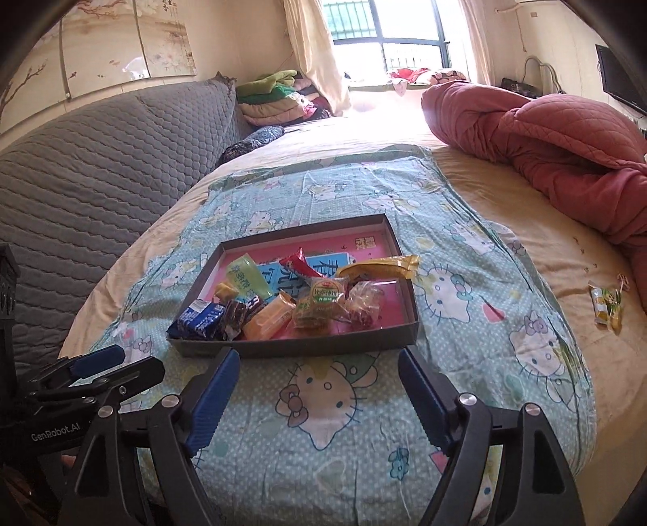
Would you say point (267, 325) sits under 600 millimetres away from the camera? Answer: Yep.
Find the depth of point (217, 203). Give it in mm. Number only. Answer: 663
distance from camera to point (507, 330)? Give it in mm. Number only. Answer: 215
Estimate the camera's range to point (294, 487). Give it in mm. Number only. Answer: 155
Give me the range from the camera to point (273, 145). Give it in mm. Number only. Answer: 1132
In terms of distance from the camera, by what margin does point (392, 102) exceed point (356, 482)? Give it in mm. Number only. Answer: 1964
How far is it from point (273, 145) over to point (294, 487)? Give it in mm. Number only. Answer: 1337
